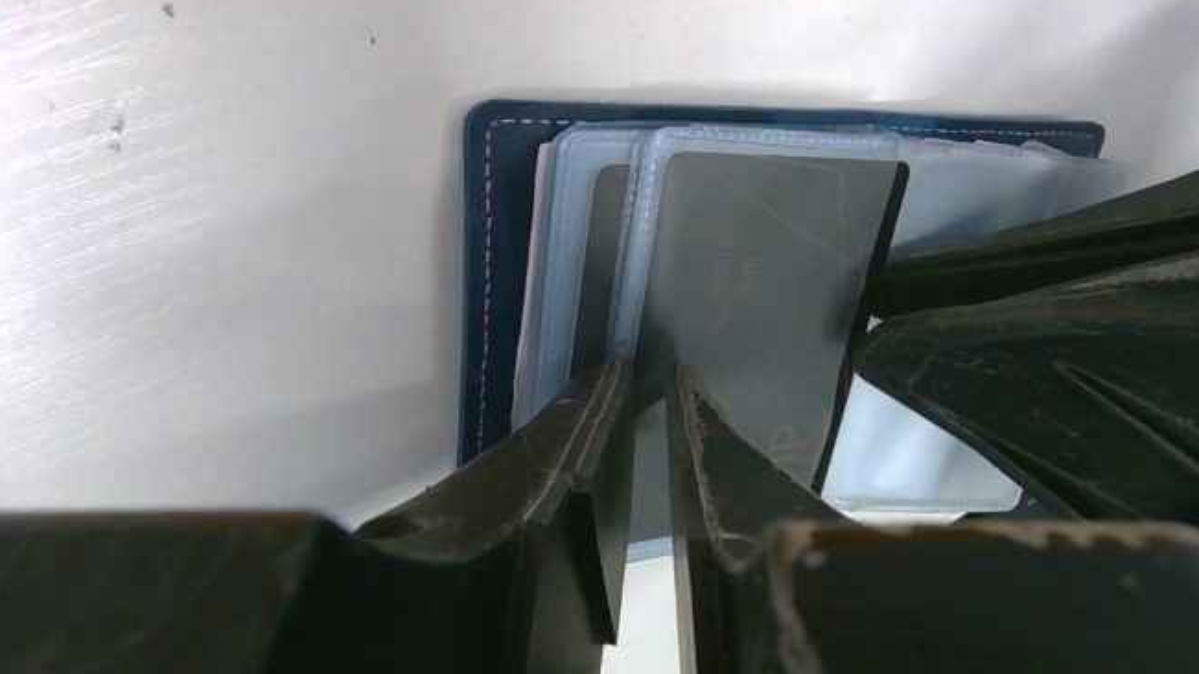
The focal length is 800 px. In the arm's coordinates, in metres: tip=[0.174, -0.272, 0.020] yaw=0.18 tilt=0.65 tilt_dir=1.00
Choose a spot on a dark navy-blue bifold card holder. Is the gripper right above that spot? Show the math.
Dark navy-blue bifold card holder: pixel (511, 127)
Where the gripper would land: (614, 342)
Error right in the picture ≈ -0.018 m
Error up in the picture ≈ 0.046 m
Picture right, in the arm's axes = (cos(yaw), sin(yaw)) = (cos(0.18), sin(0.18)) = (0.984, 0.179)
Picture up, in the arm's axes = (-sin(yaw), cos(yaw)) = (-0.179, 0.984)
Move = error right × picture right + error up × picture up = -0.018 × (0.984, 0.179) + 0.046 × (-0.179, 0.984) = (-0.026, 0.042) m
Target = tip + move = (0.174, -0.272) + (-0.026, 0.042) = (0.148, -0.230) m
Distance to move = √((-0.026)² + 0.042²) = 0.049 m
Lined up (within 0.02 m)? 0.049 ≥ 0.02, so no
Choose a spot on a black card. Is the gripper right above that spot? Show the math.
Black card: pixel (770, 221)
Where the gripper would land: (614, 342)
Error right in the picture ≈ 0.028 m
Error up in the picture ≈ 0.024 m
Picture right, in the arm's axes = (cos(yaw), sin(yaw)) = (cos(0.18), sin(0.18)) = (0.984, 0.179)
Picture up, in the arm's axes = (-sin(yaw), cos(yaw)) = (-0.179, 0.984)
Move = error right × picture right + error up × picture up = 0.028 × (0.984, 0.179) + 0.024 × (-0.179, 0.984) = (0.023, 0.029) m
Target = tip + move = (0.174, -0.272) + (0.023, 0.029) = (0.197, -0.243) m
Distance to move = √(0.023² + 0.029²) = 0.037 m
Lined up (within 0.02 m)? 0.037 ≥ 0.02, so no
